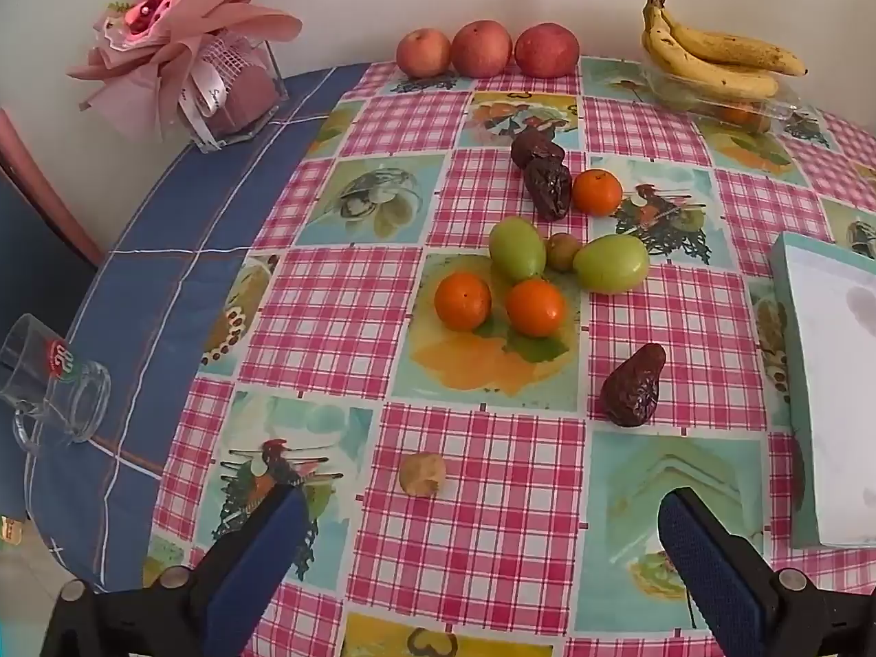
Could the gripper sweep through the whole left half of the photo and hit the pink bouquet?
Yes
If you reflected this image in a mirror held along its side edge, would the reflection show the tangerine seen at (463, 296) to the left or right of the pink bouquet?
Left
